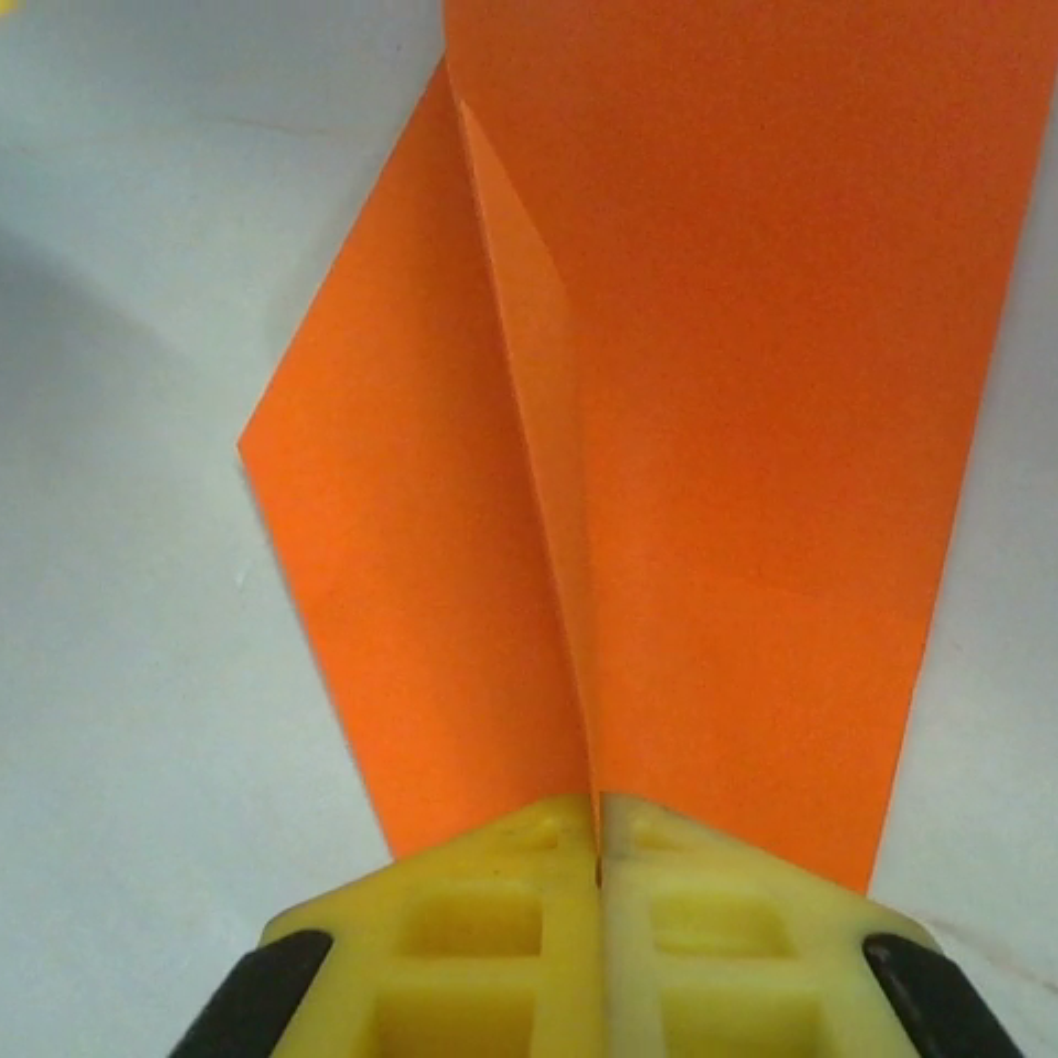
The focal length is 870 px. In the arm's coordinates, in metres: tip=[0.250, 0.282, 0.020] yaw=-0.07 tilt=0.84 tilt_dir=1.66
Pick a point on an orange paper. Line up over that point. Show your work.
Orange paper: pixel (646, 384)
Where the gripper would land: (612, 840)
Offset right in the picture: about 0.006 m
Offset up in the picture: about 0.060 m
Picture right, in the arm's axes = (cos(yaw), sin(yaw)) = (cos(-0.07), sin(-0.07)) = (0.998, -0.070)
Picture up, in the arm's axes = (-sin(yaw), cos(yaw)) = (0.070, 0.998)
Move = offset right * picture right + offset up * picture up = 0.006 * (0.998, -0.070) + 0.060 * (0.070, 0.998) = (0.010, 0.059) m
Target = tip + move = (0.250, 0.282) + (0.010, 0.059) = (0.260, 0.341) m
Length of the move = sqrt(0.010^2 + 0.059^2) = 0.060 m
Lined up before the move (within 0.02 m)? 0.060 >= 0.02, so no
